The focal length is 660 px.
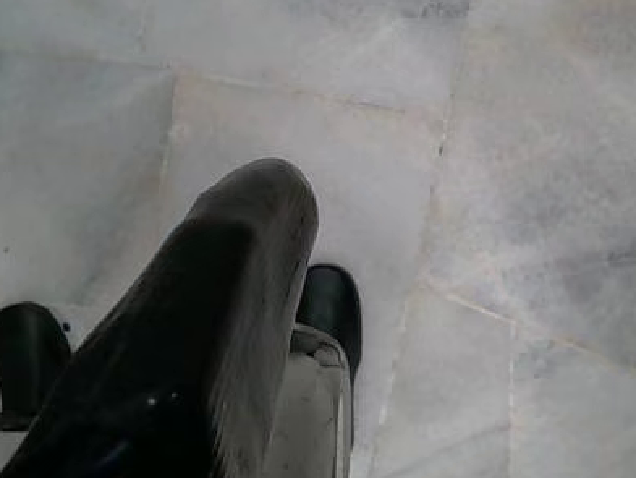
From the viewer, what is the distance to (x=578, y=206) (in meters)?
0.629

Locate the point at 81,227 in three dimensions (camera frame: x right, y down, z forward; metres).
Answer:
(-0.231, -0.013, 0.680)

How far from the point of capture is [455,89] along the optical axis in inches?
25.19

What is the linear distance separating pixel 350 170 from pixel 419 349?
0.618 feet

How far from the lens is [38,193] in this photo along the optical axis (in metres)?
0.684

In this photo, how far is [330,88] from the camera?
651mm

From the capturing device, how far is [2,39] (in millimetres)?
681

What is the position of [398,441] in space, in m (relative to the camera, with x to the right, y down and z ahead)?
(0.081, 0.198, 0.659)

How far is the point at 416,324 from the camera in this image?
647mm

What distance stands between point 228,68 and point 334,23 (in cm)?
11.4

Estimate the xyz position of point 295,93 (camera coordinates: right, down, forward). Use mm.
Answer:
(-22, -146, 655)

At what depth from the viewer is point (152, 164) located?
0.673 metres

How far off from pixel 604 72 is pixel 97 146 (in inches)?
20.25

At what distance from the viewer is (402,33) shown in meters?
0.641

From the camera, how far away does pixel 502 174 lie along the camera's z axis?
637 millimetres

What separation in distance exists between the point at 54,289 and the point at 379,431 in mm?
348

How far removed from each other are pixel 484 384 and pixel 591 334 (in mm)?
116

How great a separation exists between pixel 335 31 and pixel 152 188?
0.240 meters
